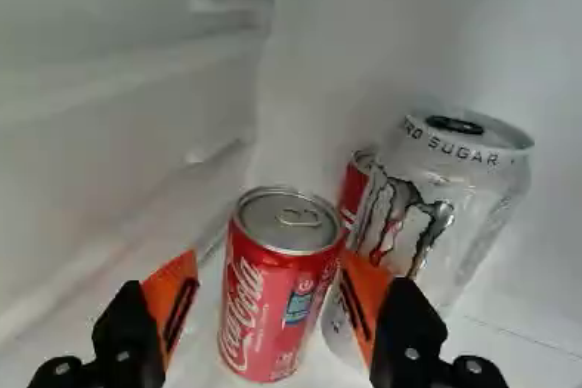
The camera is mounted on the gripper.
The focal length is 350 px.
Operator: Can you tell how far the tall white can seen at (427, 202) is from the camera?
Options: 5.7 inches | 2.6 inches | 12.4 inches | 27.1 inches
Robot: 5.7 inches
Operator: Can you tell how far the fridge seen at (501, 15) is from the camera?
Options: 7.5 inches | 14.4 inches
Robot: 7.5 inches
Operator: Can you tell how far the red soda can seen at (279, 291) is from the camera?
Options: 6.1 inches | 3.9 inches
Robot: 6.1 inches
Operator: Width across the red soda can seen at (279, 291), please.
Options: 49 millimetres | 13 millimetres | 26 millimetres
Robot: 49 millimetres
